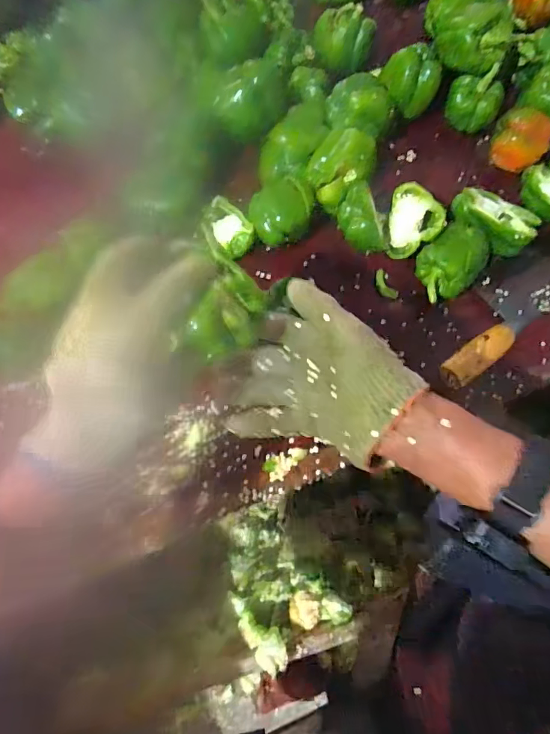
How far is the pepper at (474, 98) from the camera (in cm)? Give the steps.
Edge pixels: (500, 62), (451, 127)
Real span: about 9.6 cm
Apparent span = sqrt((500 - 451)^2 + (127 - 62)^2) = 81 px
Focal length: about 480 px
Depth = focal length * real span / apparent span = 480 * 9.6 / 81 = 56.9 cm
